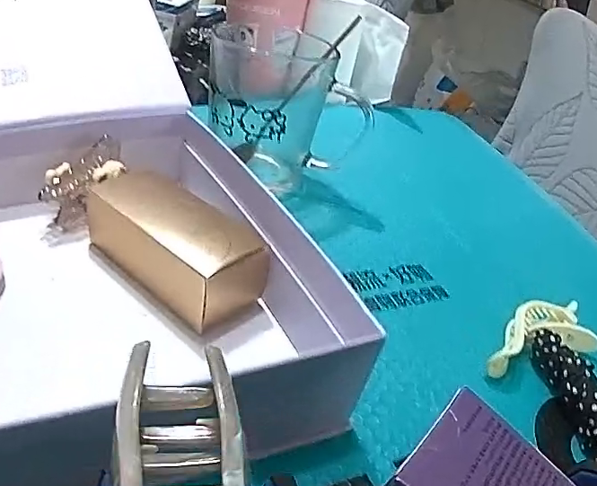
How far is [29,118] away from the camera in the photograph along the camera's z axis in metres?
0.30

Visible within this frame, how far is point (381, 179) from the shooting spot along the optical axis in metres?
0.45

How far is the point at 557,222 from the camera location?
0.47 meters

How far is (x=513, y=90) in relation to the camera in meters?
2.13

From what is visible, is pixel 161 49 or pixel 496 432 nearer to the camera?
pixel 496 432

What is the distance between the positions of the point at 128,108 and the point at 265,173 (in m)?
0.10

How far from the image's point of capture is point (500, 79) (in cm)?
216.9

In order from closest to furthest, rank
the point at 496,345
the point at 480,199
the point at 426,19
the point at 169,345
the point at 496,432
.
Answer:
the point at 496,432 < the point at 169,345 < the point at 496,345 < the point at 480,199 < the point at 426,19

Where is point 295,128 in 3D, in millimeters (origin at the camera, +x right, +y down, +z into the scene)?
(0, -76, 362)

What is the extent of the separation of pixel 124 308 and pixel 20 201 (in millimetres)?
121

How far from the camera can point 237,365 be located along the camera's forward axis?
25.2 cm

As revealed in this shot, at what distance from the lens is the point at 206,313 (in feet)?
0.83

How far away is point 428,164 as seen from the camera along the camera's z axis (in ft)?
1.62

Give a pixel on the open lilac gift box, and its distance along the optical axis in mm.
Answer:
[86, 446], 159 mm

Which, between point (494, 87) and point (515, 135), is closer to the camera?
point (515, 135)

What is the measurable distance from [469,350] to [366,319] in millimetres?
115

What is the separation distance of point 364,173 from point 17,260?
0.28 meters

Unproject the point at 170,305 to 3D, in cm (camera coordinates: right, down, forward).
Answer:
(-6.4, 3.1, 26.7)
